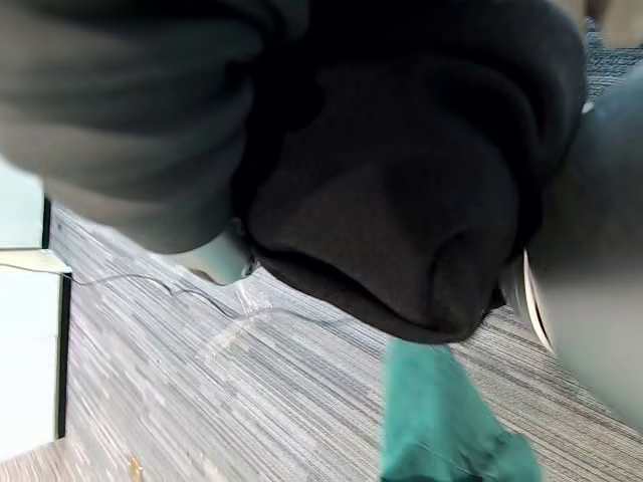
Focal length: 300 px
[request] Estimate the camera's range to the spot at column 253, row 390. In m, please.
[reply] Somewhere near 0.827 m.
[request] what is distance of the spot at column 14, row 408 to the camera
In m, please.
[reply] Somewhere near 1.386 m.
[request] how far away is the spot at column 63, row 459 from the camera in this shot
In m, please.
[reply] Approximately 1.524 m.
